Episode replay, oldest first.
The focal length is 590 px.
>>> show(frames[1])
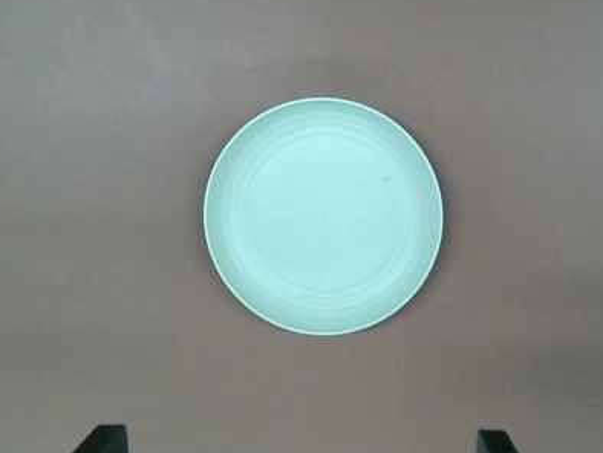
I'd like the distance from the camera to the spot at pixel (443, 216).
0.566 m.

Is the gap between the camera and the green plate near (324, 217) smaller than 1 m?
Yes.

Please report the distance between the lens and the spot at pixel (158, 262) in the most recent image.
0.615 m.

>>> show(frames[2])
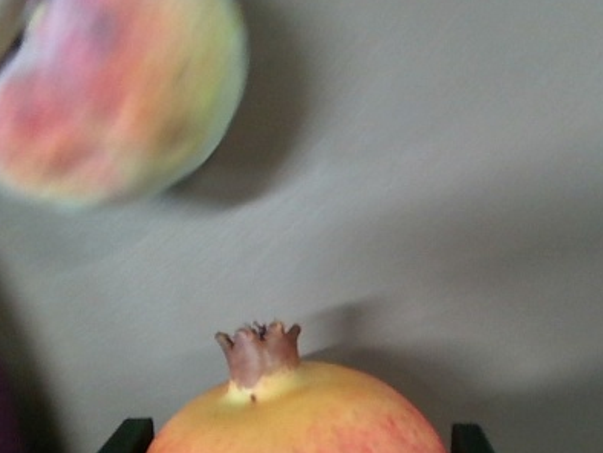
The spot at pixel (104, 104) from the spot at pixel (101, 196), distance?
0.022 m.

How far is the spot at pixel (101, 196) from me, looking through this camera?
0.138 m.

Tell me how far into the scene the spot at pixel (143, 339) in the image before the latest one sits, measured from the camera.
0.629 m.

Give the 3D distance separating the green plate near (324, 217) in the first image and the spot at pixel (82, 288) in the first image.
0.266 m.

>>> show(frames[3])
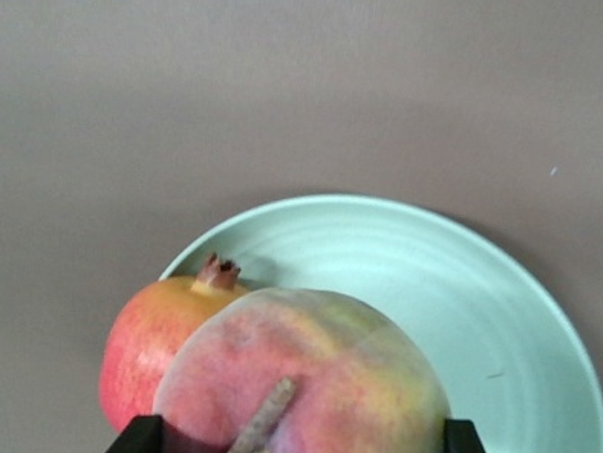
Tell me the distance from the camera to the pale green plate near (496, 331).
0.261 m.

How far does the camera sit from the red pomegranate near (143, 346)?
0.242 m.

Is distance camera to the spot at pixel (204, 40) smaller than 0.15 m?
No.

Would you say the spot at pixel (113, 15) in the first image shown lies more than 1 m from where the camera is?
No.

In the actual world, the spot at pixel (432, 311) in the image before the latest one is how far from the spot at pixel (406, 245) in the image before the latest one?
0.021 m.

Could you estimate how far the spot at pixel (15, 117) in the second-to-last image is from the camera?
0.125 m.

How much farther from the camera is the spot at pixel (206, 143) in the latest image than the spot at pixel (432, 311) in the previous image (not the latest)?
0.118 m.

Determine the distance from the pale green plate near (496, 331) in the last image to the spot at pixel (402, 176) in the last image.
0.082 m.

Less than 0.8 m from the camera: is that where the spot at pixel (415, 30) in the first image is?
Yes.

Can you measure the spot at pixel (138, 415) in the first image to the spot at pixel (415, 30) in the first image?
0.485 m.

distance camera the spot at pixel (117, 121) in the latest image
0.302 m.

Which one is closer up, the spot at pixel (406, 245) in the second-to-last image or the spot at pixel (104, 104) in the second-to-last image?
The spot at pixel (104, 104) in the second-to-last image.

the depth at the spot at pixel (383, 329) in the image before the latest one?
0.176 m.

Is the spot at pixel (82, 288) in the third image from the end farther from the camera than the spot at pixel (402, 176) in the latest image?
Yes.

